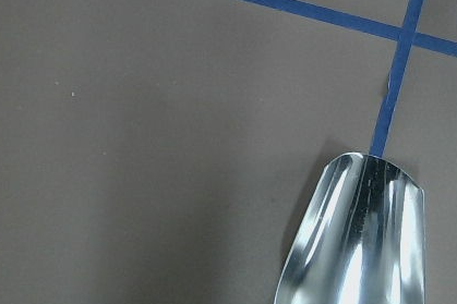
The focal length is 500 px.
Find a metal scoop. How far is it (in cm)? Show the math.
Position in the image: (350, 291)
Opposite edges: (291, 249), (423, 249)
Size in pixels = 423 − 291 = 132 px
True size ≈ 9.0 cm
Distance from the camera = focal length × true size ÷ size in pixels = 500 × 9.0 ÷ 132 = 34.1 cm
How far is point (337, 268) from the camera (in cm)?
33.6
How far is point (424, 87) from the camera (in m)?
0.36
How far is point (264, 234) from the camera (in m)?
0.36
